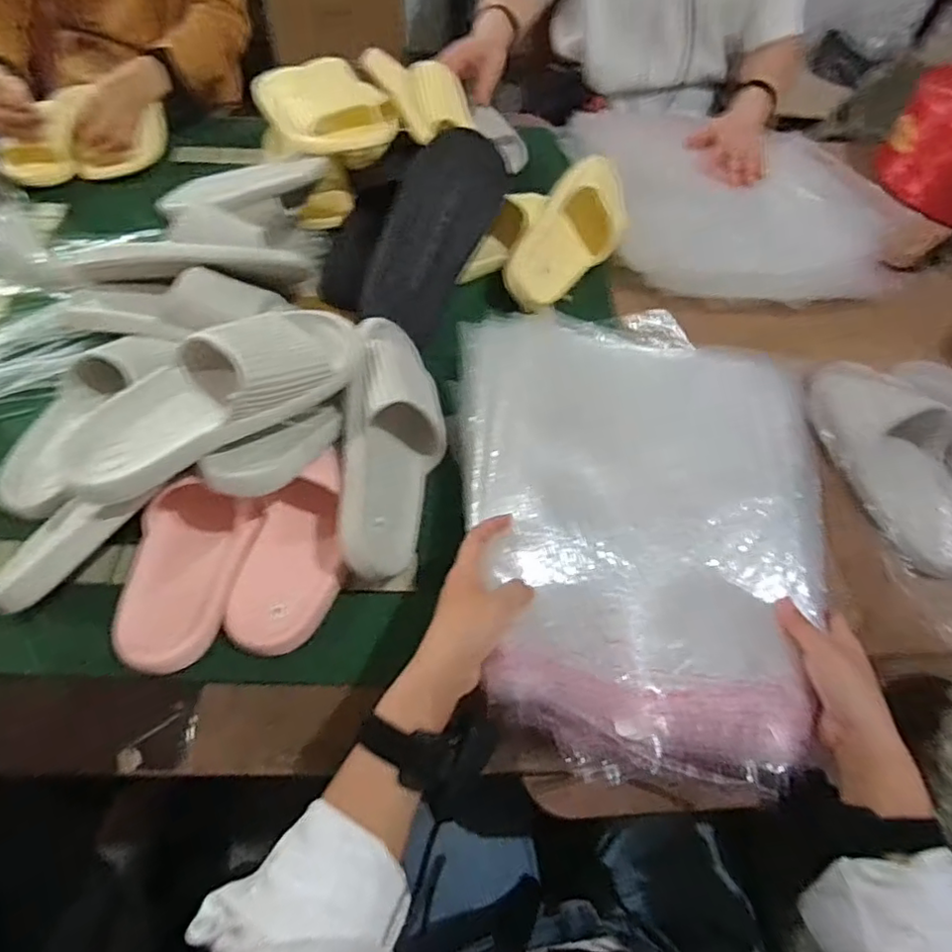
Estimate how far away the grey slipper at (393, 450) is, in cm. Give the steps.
Edge pixels: (391, 322), (379, 582)
Physical span across the view ≈ 24.8 cm
Span in the image = √((391 − 379)² + (582 − 322)²) = 260 px
Focal length ≈ 610 px
Distance from the camera = focal length × physical span / span in the image = 610 × 24.8 / 260 = 58.2 cm
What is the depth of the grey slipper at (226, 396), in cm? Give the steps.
Edge pixels: (60, 466), (351, 324)
Physical span across the view ≈ 27.7 cm
Span in the image = √((351 − 60)² + (466 − 324)²) = 324 px
Distance from the camera = focal length × physical span / span in the image = 610 × 27.7 / 324 = 52.2 cm
